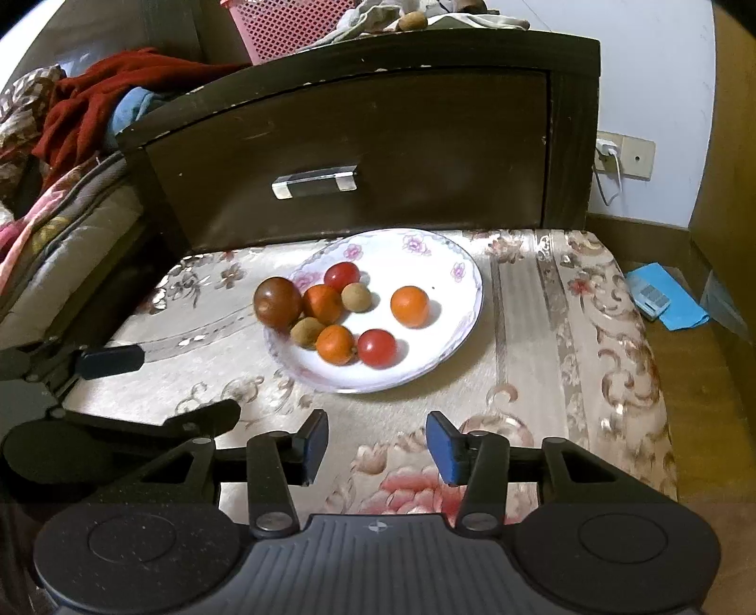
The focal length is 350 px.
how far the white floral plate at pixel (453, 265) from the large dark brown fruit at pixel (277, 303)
Around 146 mm, point to point.

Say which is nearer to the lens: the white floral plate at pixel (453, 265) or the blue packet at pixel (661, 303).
It looks like the white floral plate is nearer.

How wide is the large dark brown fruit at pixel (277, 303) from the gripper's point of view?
Close to 40 mm.

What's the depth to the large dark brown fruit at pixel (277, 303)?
It's about 256 mm away.

